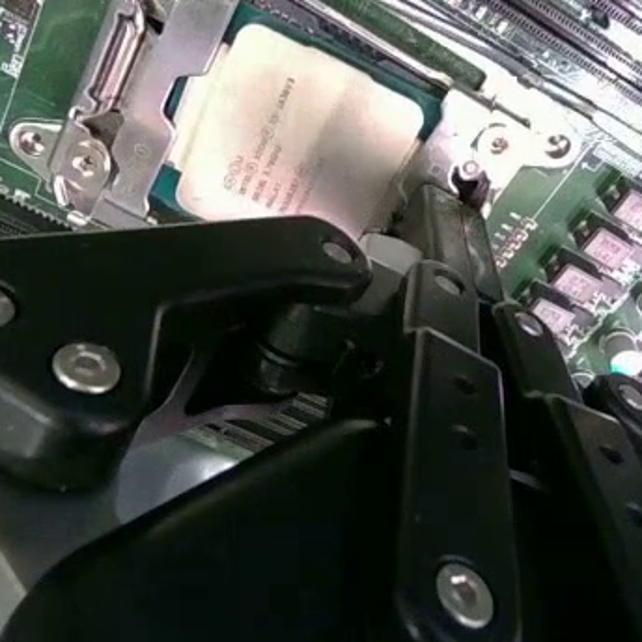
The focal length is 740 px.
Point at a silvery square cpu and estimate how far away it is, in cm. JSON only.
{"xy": [295, 135], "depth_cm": 14.6}
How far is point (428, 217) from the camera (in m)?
0.149
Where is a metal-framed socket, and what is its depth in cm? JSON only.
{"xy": [127, 60], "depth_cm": 14.0}
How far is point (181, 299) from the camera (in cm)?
9.0
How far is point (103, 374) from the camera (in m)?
0.075
